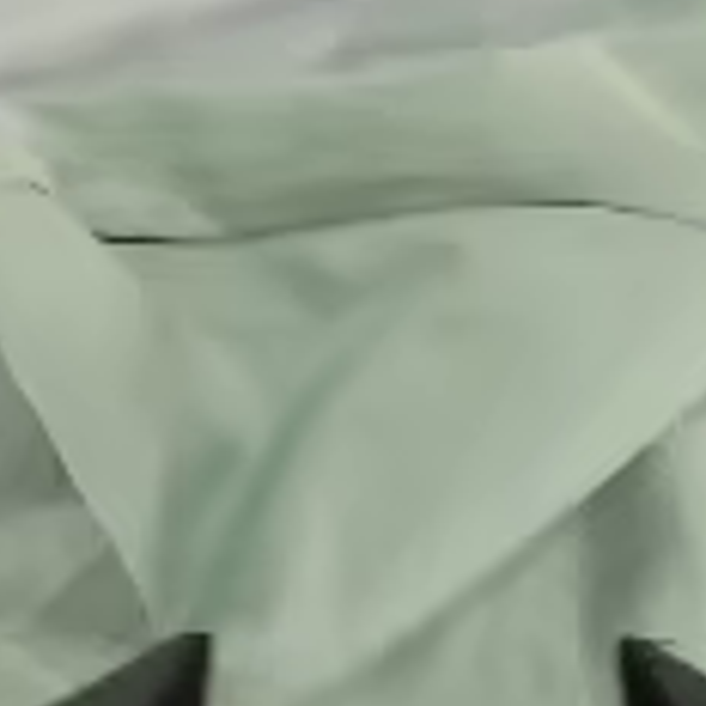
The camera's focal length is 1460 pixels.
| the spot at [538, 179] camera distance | 0.35 m |
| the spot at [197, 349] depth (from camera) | 0.33 m |
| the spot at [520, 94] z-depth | 0.35 m |
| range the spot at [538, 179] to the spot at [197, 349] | 0.09 m |
